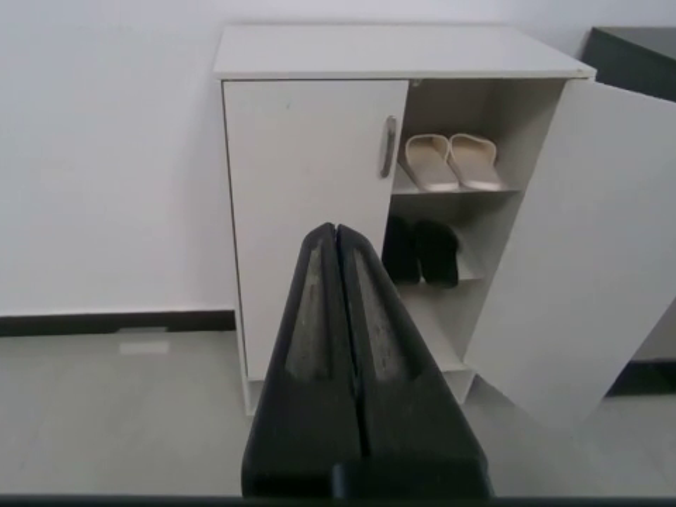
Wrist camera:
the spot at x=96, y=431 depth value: 31.4 inches
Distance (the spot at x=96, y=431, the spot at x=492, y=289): 29.2 inches
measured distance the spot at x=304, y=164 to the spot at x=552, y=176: 12.9 inches
